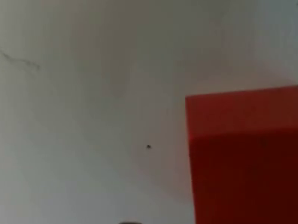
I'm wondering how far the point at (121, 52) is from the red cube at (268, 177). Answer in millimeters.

Looks like 81 mm.

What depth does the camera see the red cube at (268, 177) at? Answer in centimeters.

About 14.0 cm.

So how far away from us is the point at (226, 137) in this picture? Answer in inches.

It's 5.4 in away.

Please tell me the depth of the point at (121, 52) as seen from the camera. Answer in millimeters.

Looks like 188 mm.

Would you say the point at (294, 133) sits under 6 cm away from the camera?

nope

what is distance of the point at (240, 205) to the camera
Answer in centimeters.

Roughly 14.3 cm from the viewpoint.

